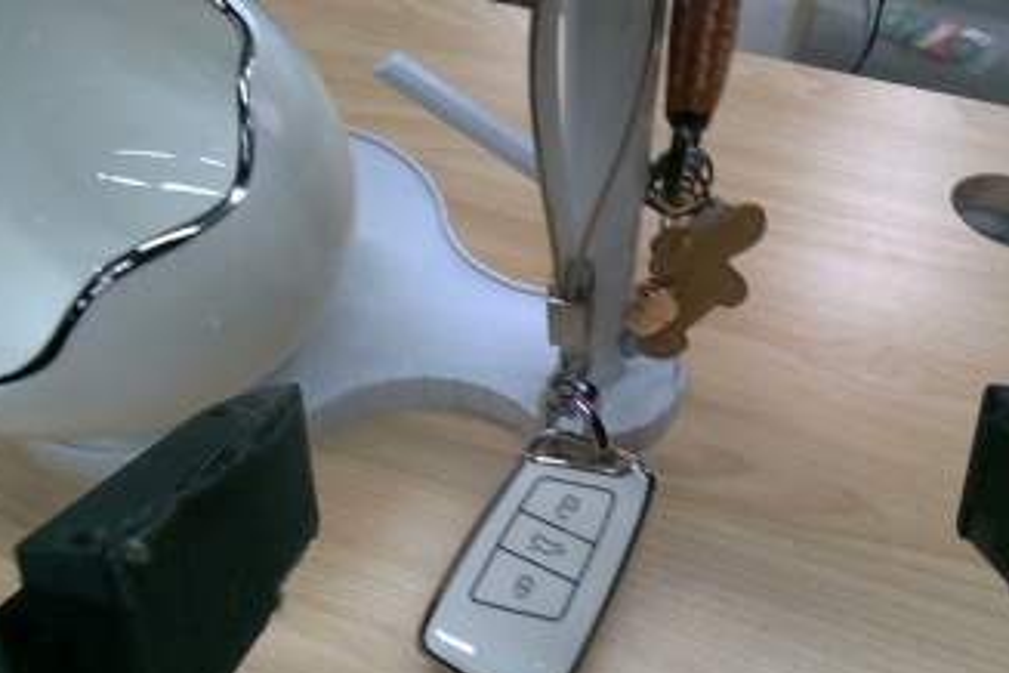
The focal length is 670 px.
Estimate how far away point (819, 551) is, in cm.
19.3
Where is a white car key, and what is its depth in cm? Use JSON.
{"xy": [516, 609], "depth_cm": 16.0}
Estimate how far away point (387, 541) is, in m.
0.192
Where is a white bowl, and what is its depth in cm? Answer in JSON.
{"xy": [140, 162], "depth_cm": 21.1}
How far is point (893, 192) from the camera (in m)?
0.290
